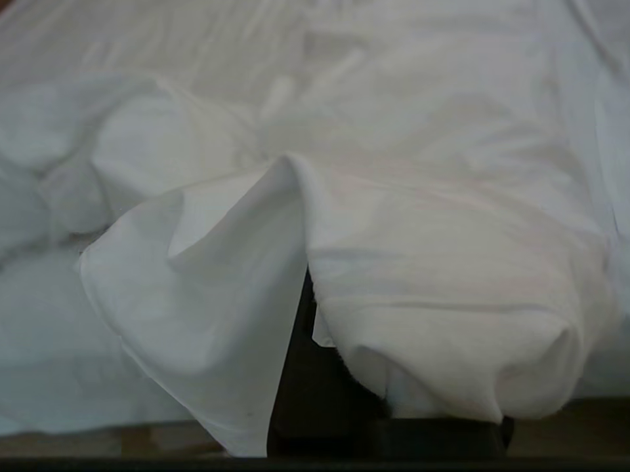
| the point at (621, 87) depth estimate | 20 inches |
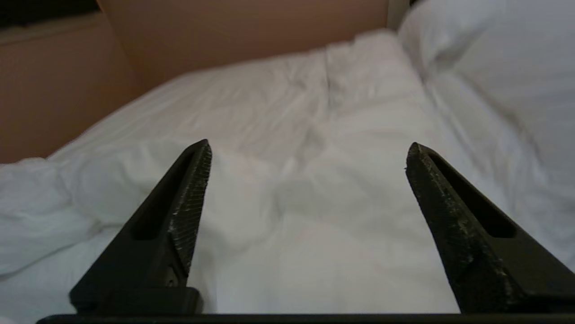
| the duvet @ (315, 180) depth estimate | 21 inches |
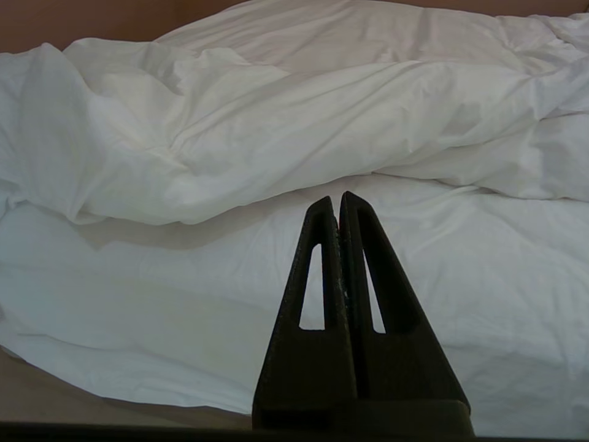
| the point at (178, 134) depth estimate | 18 inches |
